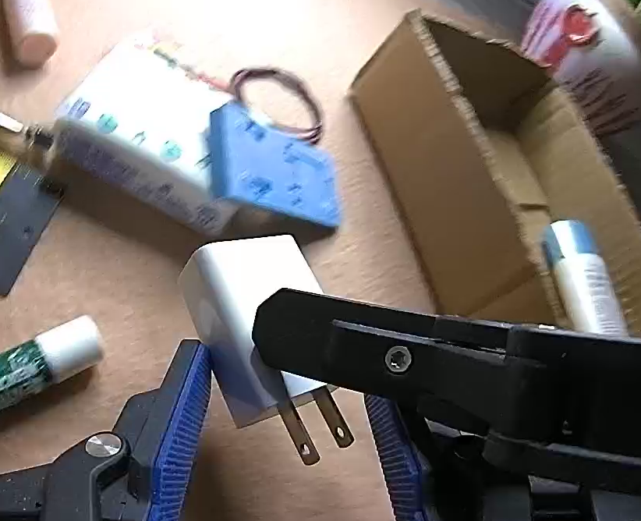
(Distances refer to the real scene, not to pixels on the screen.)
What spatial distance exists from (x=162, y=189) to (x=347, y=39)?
0.666ft

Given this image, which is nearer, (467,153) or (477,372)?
(477,372)

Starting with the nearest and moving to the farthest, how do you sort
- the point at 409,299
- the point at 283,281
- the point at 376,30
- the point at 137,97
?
the point at 283,281
the point at 137,97
the point at 409,299
the point at 376,30

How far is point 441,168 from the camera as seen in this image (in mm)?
218

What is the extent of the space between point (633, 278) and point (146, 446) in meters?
0.325

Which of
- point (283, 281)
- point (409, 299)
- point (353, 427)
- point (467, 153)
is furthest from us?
point (409, 299)

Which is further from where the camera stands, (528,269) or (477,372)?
(528,269)

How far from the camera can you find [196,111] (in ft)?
0.563

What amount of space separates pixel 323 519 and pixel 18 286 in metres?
0.134

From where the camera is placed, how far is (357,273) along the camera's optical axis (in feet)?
0.709

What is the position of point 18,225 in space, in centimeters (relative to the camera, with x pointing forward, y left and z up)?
(14.5, 10.6, 1.1)

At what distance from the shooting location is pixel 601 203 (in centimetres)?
30.2

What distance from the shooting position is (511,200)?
0.616ft

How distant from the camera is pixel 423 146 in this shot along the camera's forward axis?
22.7 centimetres

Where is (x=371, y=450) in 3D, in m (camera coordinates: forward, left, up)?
(0.180, -0.021, -0.075)

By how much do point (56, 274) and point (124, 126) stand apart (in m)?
0.057

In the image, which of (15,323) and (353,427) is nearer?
(15,323)

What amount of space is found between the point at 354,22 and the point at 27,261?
28.2 cm

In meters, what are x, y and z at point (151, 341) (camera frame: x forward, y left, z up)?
(0.156, 0.057, -0.028)

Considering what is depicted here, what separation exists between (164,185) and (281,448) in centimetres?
10.3

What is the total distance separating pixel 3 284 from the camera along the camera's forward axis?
13.4cm

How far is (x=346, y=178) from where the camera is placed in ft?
0.787

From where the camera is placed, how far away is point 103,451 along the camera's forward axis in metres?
0.074
